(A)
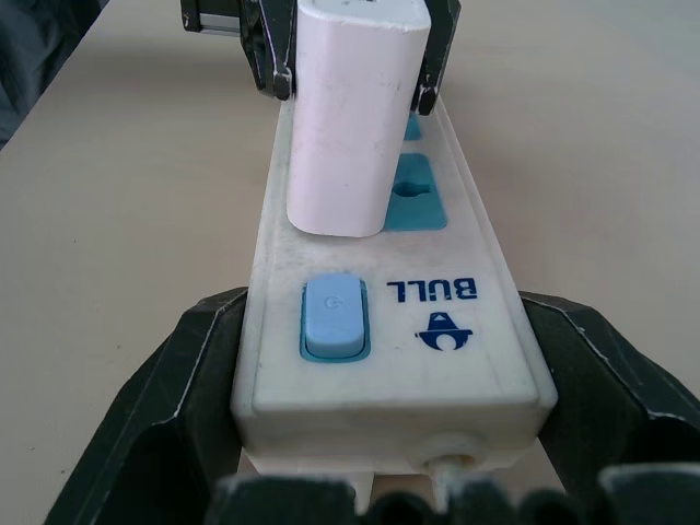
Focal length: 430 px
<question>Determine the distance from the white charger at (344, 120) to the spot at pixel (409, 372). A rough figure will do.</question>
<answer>roughly 2 inches</answer>
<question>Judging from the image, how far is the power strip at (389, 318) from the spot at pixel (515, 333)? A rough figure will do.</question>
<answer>roughly 1 inch</answer>
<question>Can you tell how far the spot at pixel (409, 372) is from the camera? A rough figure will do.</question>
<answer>roughly 3 inches</answer>
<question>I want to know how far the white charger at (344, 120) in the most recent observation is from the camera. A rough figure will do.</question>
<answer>roughly 3 inches</answer>
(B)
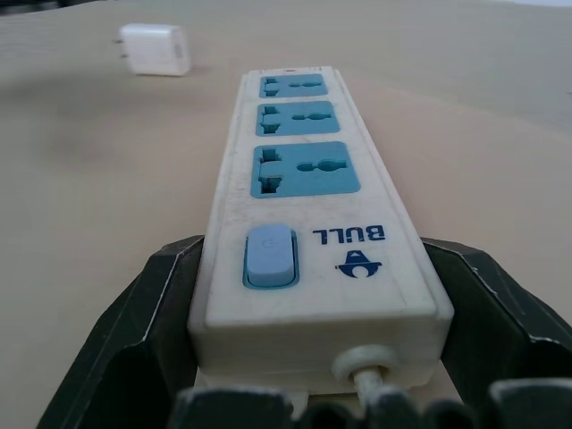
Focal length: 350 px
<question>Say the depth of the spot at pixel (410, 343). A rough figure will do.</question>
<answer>roughly 3 inches</answer>
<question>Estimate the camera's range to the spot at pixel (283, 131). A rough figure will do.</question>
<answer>roughly 5 inches</answer>
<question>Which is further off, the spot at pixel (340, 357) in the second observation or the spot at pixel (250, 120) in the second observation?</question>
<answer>the spot at pixel (250, 120) in the second observation</answer>
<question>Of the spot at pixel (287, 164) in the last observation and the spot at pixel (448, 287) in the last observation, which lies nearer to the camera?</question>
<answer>the spot at pixel (448, 287) in the last observation</answer>
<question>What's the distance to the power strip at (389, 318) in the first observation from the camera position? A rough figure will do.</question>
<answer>roughly 3 inches</answer>
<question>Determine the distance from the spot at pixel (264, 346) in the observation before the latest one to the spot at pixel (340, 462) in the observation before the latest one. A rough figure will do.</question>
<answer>roughly 1 inch</answer>
